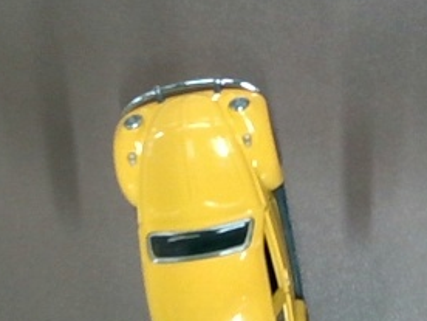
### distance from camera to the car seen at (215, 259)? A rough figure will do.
16 cm

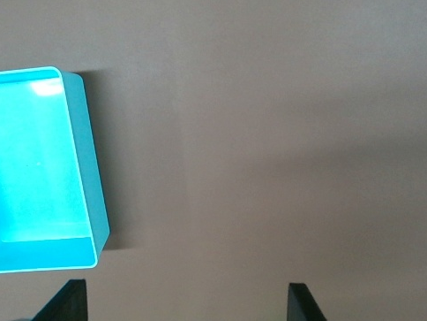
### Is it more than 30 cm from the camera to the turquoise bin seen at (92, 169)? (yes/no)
yes

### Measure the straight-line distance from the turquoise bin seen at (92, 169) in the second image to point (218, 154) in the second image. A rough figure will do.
22 cm

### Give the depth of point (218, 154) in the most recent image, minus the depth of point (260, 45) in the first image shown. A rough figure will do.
43 cm

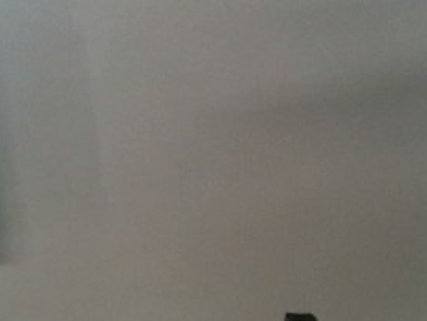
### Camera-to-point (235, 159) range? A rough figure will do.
64 cm

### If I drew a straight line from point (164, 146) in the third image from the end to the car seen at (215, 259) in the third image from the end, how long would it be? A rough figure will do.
3 cm

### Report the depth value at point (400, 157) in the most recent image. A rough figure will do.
66 cm

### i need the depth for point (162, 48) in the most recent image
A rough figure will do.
60 cm

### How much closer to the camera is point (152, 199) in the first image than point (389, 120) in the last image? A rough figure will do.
48 cm

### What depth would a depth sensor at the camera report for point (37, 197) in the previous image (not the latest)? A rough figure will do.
64 cm

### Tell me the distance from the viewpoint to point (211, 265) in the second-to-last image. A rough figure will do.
66 cm

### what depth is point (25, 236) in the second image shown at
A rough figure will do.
66 cm

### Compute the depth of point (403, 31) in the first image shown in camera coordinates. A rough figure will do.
18 cm

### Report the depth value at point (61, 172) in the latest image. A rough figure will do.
63 cm

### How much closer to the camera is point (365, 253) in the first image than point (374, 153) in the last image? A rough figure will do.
46 cm

